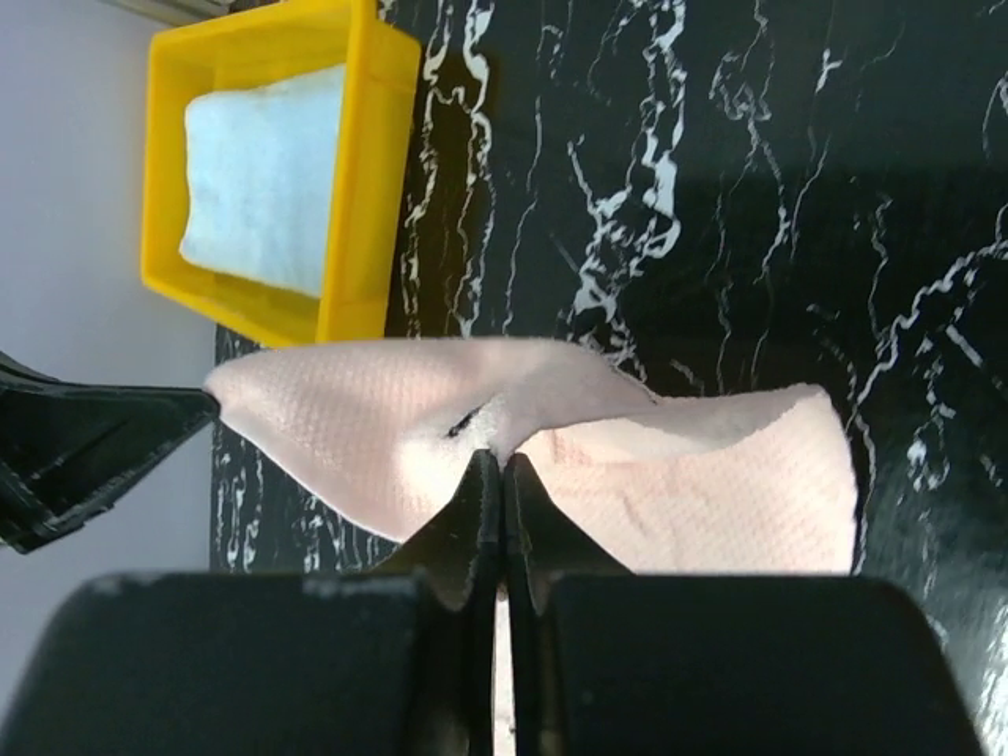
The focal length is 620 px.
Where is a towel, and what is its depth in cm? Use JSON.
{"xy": [260, 145], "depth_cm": 54.5}
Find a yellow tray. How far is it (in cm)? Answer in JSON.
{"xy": [263, 46], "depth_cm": 49.9}
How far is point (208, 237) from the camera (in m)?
0.620
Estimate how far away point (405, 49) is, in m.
0.412
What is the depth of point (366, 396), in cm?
26.2
